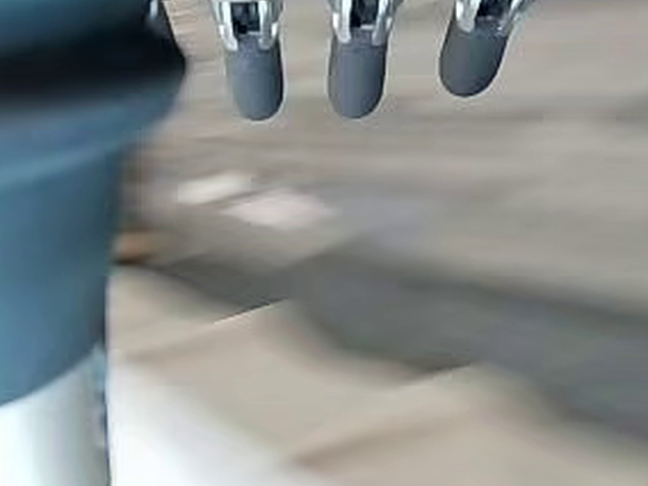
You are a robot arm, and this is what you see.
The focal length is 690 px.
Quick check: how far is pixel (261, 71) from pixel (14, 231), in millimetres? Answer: 124
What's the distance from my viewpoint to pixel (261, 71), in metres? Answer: 0.176
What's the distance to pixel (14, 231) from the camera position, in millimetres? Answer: 60
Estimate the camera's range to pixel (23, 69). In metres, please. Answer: 0.054
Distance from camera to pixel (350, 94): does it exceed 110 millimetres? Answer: Yes
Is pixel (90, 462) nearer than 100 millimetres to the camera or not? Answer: Yes
